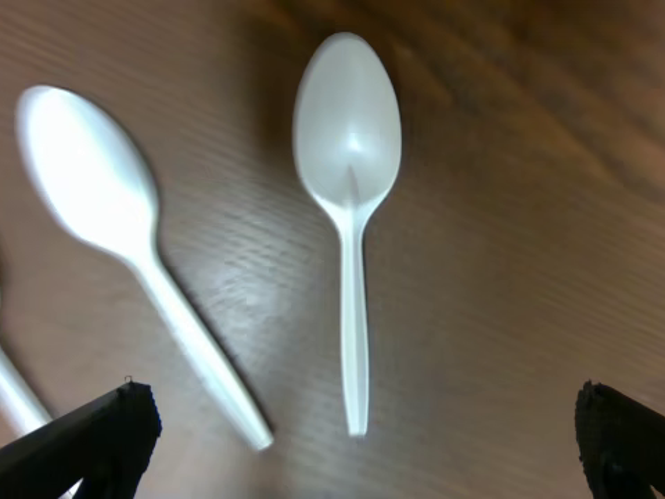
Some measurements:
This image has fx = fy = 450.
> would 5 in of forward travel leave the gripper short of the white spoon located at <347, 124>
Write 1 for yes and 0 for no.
0
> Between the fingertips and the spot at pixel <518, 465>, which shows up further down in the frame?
the spot at pixel <518, 465>
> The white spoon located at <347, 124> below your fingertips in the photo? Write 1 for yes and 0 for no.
0
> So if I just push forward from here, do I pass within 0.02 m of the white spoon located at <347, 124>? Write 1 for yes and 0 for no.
0
